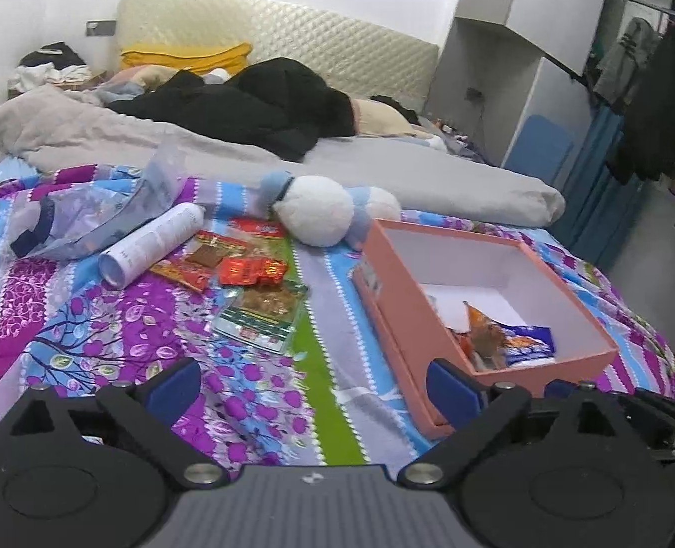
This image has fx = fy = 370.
Query: How far away does the spot at pixel x=83, y=181 sit from the point where this was shot?
(a) 0.578 m (b) 0.821 m (c) 1.654 m (d) 1.165 m
Result: (a)
Query: Looking from the camera, how much further away is the spot at pixel x=571, y=4 than the spot at pixel x=258, y=110?
(a) 1.102 m (b) 2.155 m (c) 0.564 m
Result: (c)
Query: Give the depth of the spot at pixel x=57, y=50 relative to the camera.
(a) 1.227 m (b) 0.689 m
Result: (a)
Query: The spot at pixel x=601, y=178 to the spot at pixel x=412, y=161, how far?
(a) 1.919 m (b) 8.279 m (c) 3.986 m
Result: (a)
Query: Range to the spot at pixel x=184, y=252?
(a) 0.556 m (b) 0.103 m (c) 0.181 m (d) 0.317 m
Result: (a)
Query: what is distance of the spot at pixel x=412, y=161 to the camera
(a) 2.044 m (b) 1.058 m (c) 0.547 m
Result: (b)
Query: Depth of the spot at pixel x=601, y=178 from the viewer?
(a) 1.301 m (b) 2.052 m
Result: (b)
